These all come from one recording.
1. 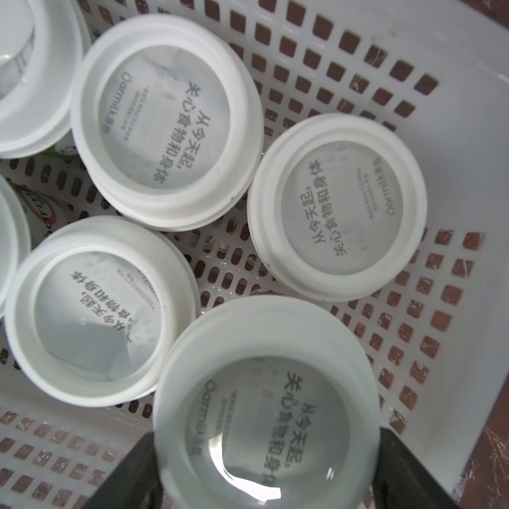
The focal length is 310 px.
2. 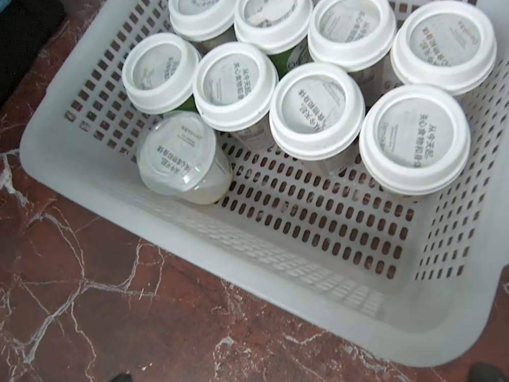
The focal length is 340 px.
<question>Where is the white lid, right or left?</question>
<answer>Right.</answer>
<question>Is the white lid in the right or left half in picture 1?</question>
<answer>Left.</answer>
